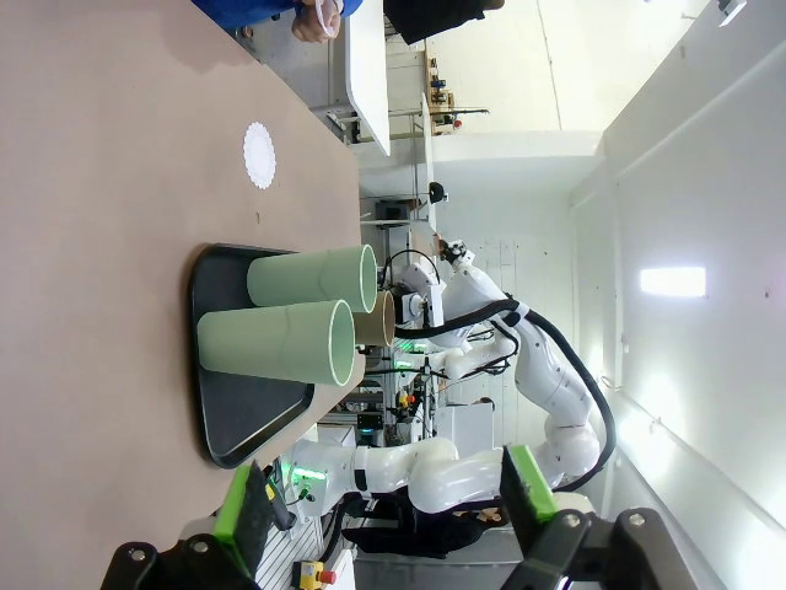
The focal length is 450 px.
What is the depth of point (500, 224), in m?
5.03
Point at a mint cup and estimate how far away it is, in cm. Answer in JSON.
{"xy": [303, 341], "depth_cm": 40.7}
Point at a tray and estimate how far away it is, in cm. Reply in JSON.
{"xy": [241, 411], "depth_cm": 53.3}
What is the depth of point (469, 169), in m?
4.19
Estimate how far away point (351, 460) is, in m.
1.00
